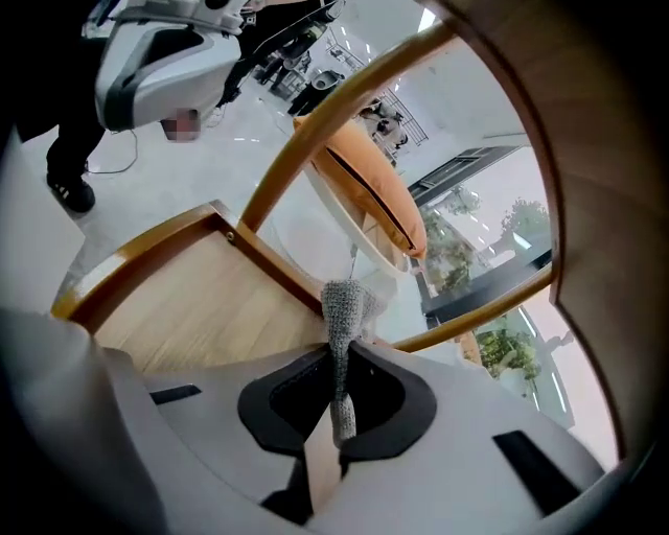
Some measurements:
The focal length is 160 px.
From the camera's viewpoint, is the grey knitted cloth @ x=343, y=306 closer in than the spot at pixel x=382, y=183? yes
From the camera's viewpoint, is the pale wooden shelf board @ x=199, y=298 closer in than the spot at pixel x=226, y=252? yes
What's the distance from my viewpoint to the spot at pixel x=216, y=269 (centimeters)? 9.5 cm
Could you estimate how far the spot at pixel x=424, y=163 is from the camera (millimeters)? 2343 mm
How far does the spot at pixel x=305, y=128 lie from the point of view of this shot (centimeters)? 7.5 cm
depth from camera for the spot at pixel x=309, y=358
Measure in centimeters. 8.0 cm
